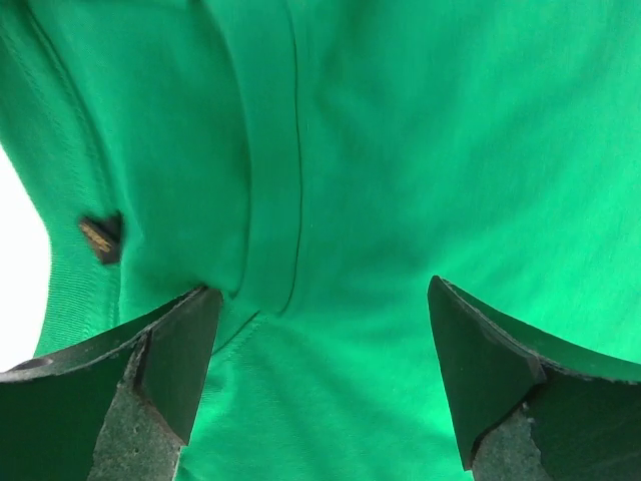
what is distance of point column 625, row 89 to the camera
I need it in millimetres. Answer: I'd say 146 millimetres.
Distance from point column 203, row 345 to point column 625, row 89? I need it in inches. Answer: The distance is about 7.1 inches.
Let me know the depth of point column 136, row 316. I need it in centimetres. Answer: 14.1 centimetres from the camera.
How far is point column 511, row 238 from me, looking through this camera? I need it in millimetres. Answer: Depth: 164 millimetres.
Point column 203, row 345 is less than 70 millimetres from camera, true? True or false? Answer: False.
